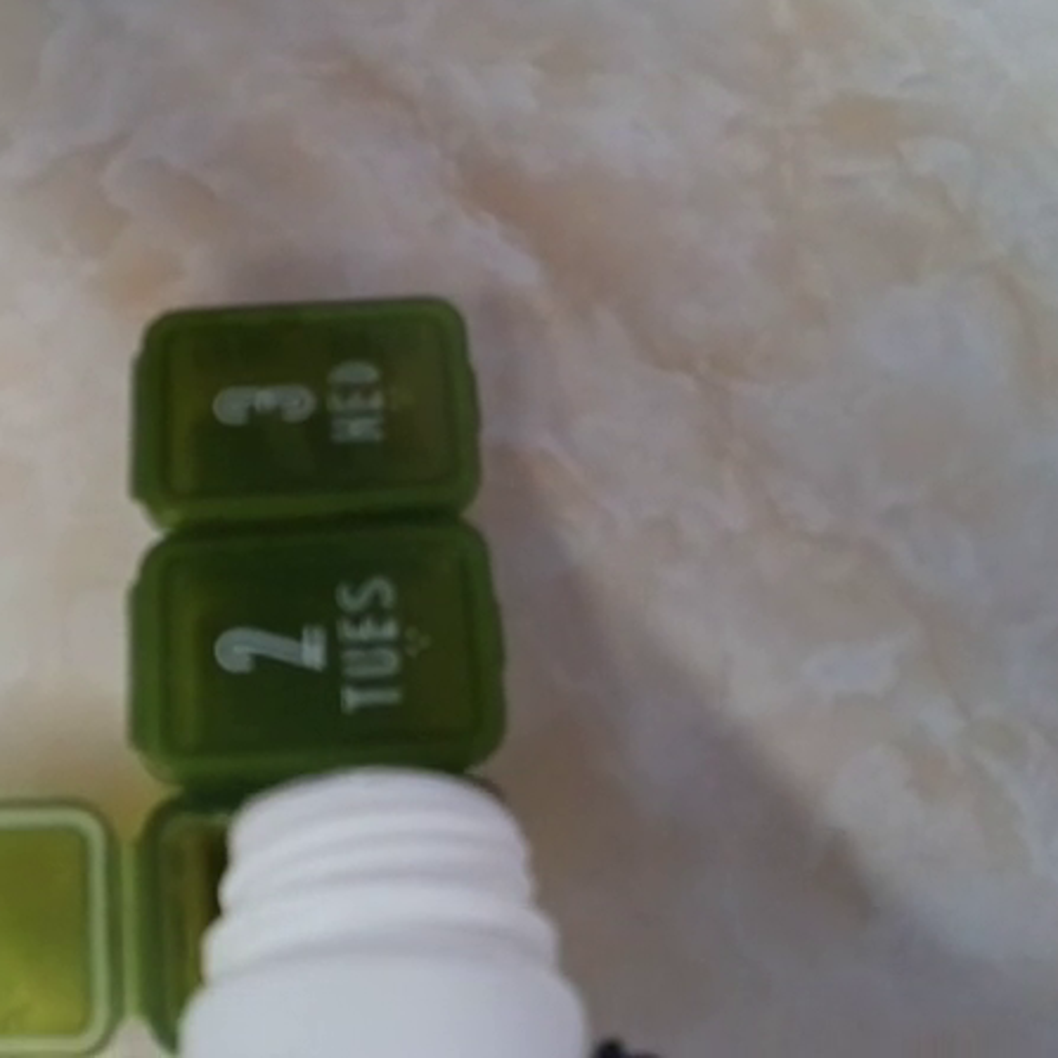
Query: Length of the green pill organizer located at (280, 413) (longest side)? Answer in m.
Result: 0.040 m.
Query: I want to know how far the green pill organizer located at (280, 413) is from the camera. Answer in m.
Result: 0.141 m.
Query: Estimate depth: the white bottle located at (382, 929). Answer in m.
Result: 0.084 m.
